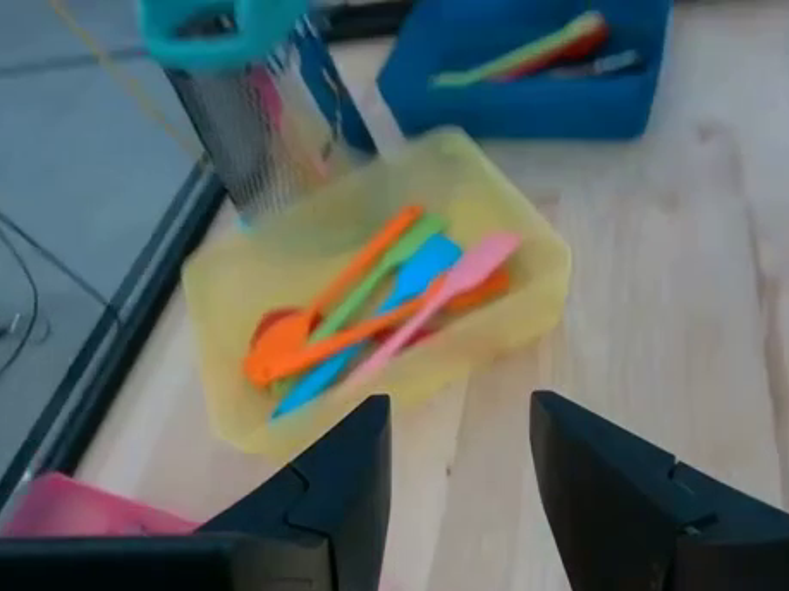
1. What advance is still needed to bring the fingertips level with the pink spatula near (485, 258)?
Around 321mm to go.
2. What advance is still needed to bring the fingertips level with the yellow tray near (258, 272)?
Around 362mm to go.
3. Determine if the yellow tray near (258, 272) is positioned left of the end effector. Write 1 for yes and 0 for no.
1
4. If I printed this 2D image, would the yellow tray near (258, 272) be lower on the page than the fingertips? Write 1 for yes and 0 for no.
0.
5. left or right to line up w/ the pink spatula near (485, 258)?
Right for the pink spatula near (485, 258).
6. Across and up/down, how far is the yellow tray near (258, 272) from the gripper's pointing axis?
It's 135mm to the left and 72mm down in the gripper's frame.
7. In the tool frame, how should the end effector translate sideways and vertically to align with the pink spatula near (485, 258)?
Shift 51mm to the right and 50mm down.
